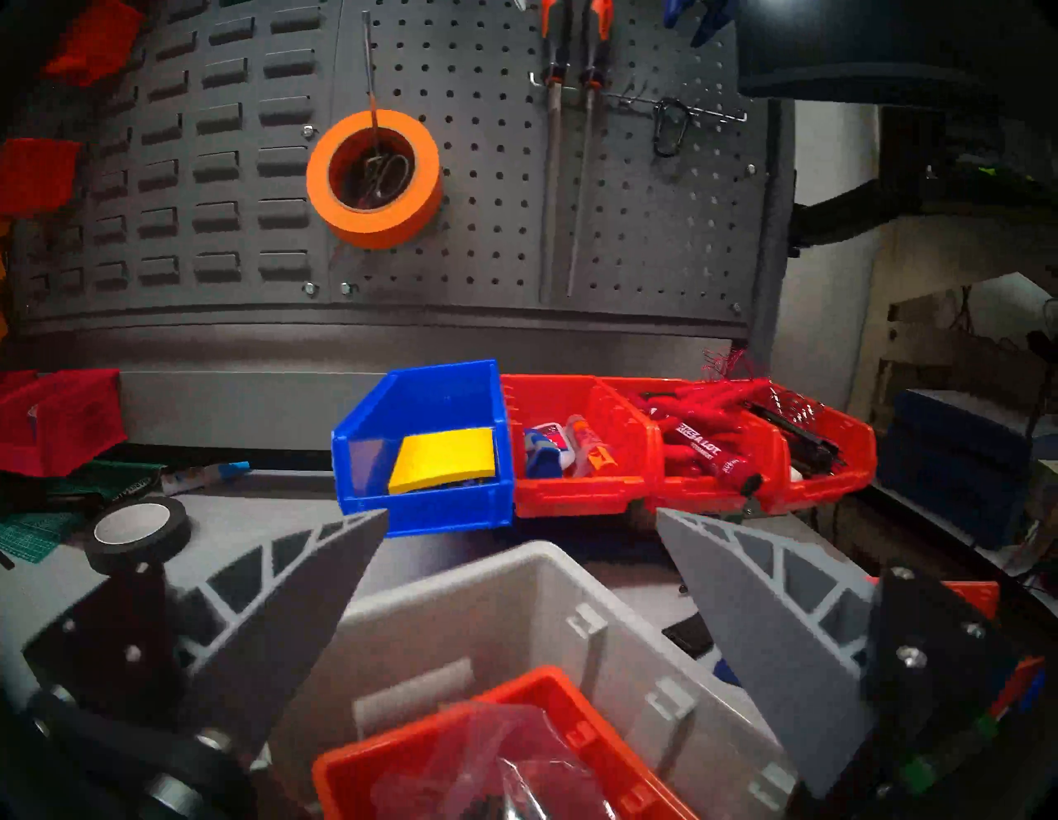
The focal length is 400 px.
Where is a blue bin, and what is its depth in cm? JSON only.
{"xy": [442, 397], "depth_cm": 39.7}
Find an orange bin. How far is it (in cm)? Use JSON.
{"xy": [347, 773], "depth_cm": 11.9}
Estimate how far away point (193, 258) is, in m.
0.362
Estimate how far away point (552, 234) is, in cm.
37.7
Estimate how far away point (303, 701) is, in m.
0.135
